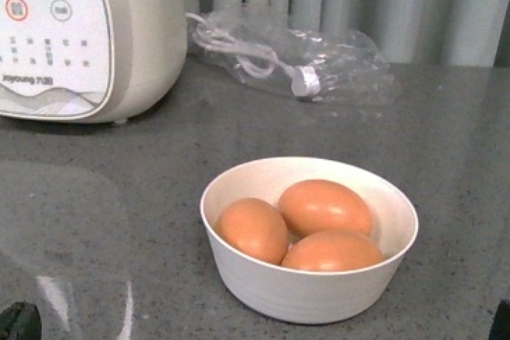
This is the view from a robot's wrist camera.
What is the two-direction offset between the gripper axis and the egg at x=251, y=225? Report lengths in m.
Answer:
right: 0.014 meters / down: 0.097 meters
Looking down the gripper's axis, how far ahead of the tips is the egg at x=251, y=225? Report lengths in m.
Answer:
approximately 0.178 meters
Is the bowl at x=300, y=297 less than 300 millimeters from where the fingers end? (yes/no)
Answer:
yes
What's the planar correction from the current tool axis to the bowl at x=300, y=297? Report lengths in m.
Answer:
right: 0.036 meters / down: 0.112 meters
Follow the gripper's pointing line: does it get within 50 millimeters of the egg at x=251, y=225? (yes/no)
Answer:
no
